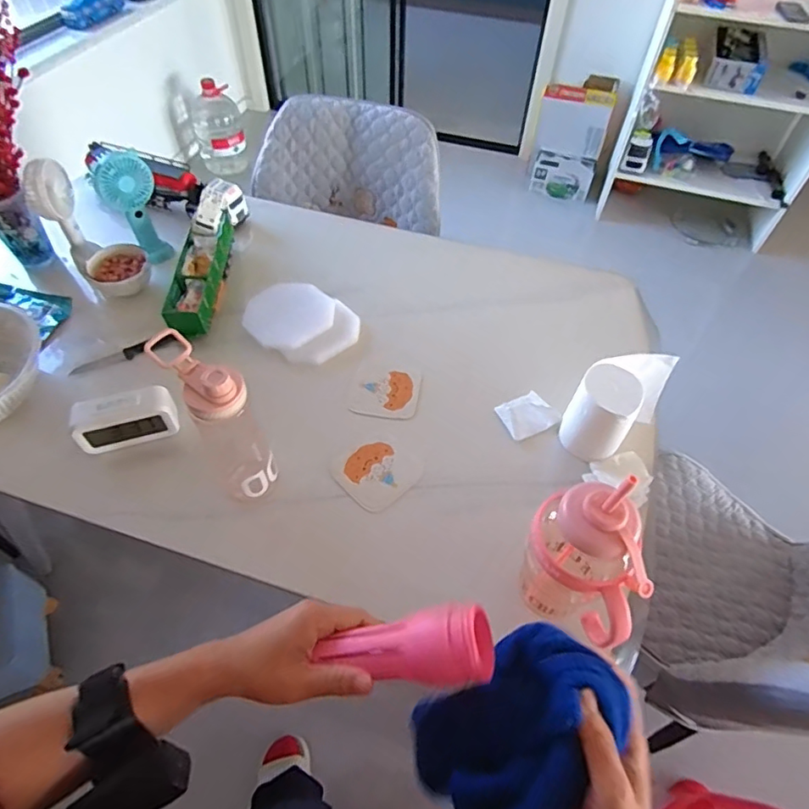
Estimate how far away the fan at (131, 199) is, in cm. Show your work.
Endpoints: (106, 152), (167, 260)
True span ≈ 23.7 cm
Span in the image = sqrt((167 - 106)^2 + (260 - 152)^2) = 124 px
Focal length ≈ 530 px
Depth = focal length * true span / span in the image = 530 * 23.7 / 124 = 101.3 cm
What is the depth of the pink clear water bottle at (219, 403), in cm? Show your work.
Endpoints: (166, 328), (265, 495)
True span ≈ 25.0 cm
Span in the image = sqrt((265 - 166)^2 + (495 - 328)^2) = 194 px
Depth = focal length * true span / span in the image = 530 * 25.0 / 194 = 68.3 cm
